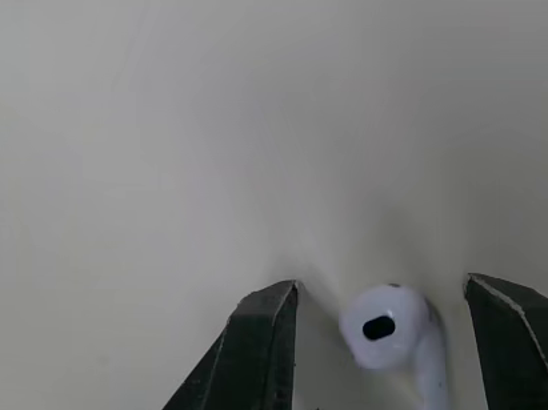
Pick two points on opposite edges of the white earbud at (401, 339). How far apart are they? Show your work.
Actual size: about 2.3 cm
Opposite edges: (355, 299), (446, 378)
Size in pixels = sqrt((446 - 355)^2 + (378 - 299)^2) = 121 px
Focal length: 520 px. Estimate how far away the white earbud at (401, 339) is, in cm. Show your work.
Depth = focal length * actual size / size in pixels = 520 * 2.3 / 121 = 9.9 cm
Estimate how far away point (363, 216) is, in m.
0.099
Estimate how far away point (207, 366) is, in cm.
7.1
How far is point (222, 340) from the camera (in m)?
0.074
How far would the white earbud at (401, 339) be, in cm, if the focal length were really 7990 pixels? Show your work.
Depth = focal length * actual size / size in pixels = 7990 * 2.3 / 121 = 151.9 cm
